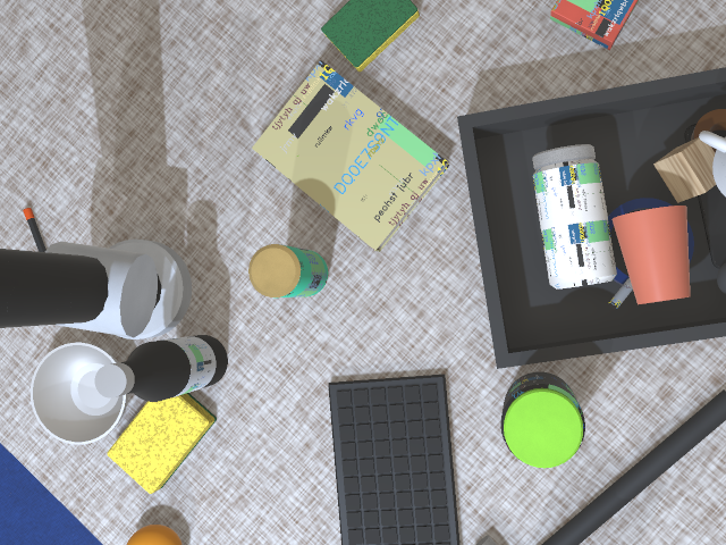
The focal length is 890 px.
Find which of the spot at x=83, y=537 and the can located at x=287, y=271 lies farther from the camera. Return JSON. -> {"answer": "spot at x=83, y=537"}
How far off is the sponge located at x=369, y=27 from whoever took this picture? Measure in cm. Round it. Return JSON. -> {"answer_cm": 97}
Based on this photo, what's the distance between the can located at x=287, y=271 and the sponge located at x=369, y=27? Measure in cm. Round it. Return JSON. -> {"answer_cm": 30}
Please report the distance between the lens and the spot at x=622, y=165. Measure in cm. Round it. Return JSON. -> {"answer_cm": 94}
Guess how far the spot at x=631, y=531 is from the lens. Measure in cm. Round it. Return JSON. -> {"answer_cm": 94}
